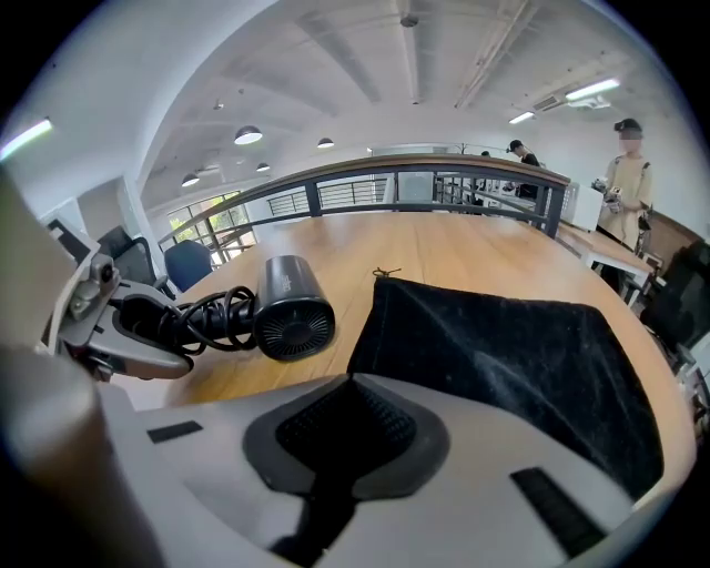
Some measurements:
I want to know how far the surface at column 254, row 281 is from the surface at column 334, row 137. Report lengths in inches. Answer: approximately 256.4 inches
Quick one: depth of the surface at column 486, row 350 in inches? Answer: approximately 4.5 inches
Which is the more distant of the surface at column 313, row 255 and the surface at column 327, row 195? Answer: the surface at column 327, row 195
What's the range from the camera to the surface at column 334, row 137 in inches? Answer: approximately 172.3 inches
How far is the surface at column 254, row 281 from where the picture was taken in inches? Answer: approximately 11.8 inches
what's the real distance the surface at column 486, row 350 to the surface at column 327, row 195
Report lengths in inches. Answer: approximately 268.5 inches
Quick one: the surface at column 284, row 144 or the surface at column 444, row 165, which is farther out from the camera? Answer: the surface at column 284, row 144
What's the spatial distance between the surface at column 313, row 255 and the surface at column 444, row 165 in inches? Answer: approximately 26.9 inches
